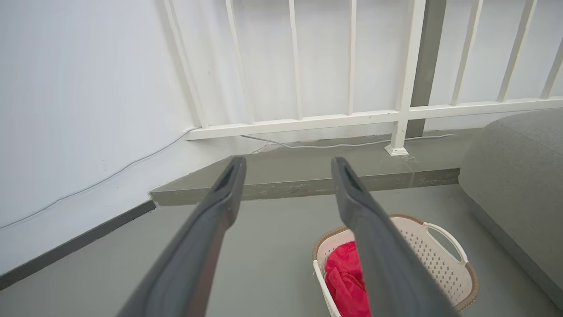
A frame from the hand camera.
> Checking: how far is the spot at pixel (451, 173) from my camera right now?
About 77.7 centimetres.
> For the log: distance between the spot at pixel (77, 182) and the spot at pixel (67, 185)?
About 2.5 centimetres.
> Locate the basket and estimate the distance from the camera (cm).
(435, 259), 46.1 centimetres
